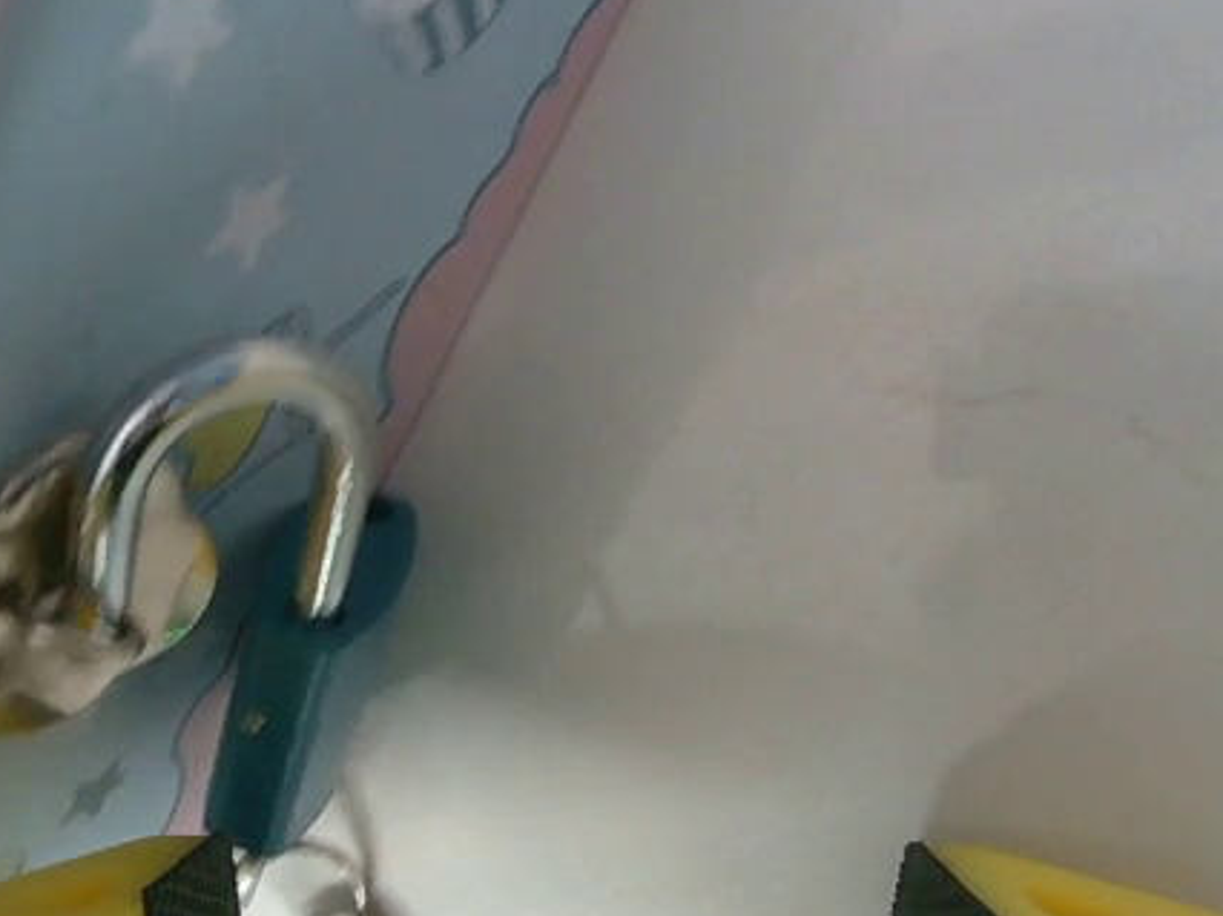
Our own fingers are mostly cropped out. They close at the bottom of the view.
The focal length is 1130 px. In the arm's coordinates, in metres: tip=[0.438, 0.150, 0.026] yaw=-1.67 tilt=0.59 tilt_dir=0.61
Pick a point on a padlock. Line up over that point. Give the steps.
Padlock: pixel (279, 644)
Spot straight below the gripper: (626, 844)
Error right in the image ~ -0.027 m
Error up in the image ~ 0.019 m
Image right, in the arm's axes = (cos(yaw), sin(yaw)) = (cos(-1.67), sin(-1.67)) = (-0.099, -0.995)
Image up, in the arm's axes = (-sin(yaw), cos(yaw)) = (0.995, -0.099)
Move = error right * image right + error up * image up = -0.027 * (-0.099, -0.995) + 0.019 * (0.995, -0.099) = (0.022, 0.025) m
Goal = tip + move = (0.438, 0.150) + (0.022, 0.025) = (0.460, 0.175) m
Length of the move = sqrt(0.022**2 + 0.025**2) = 0.033 m
Lined up to begin with (within 0.02 m)? 0.033 >= 0.02, so no
